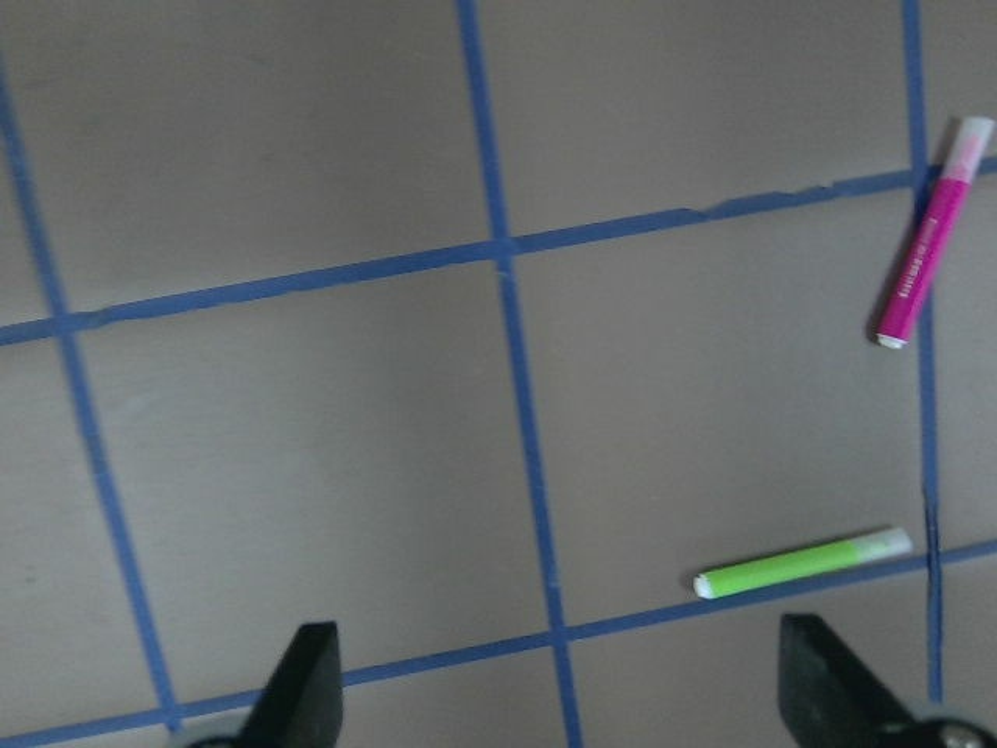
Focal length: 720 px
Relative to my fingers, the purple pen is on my right.
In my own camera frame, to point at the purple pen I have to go up.
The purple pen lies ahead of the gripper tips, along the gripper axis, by 0.258 m.
